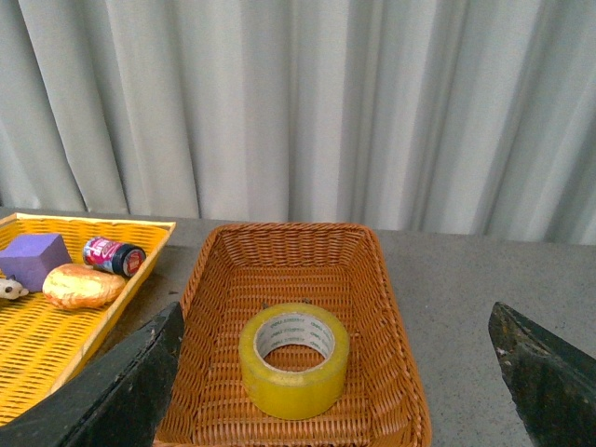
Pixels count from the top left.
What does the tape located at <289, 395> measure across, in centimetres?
10.0 centimetres

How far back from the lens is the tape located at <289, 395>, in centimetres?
33.2 centimetres

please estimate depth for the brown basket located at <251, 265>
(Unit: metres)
0.567 metres

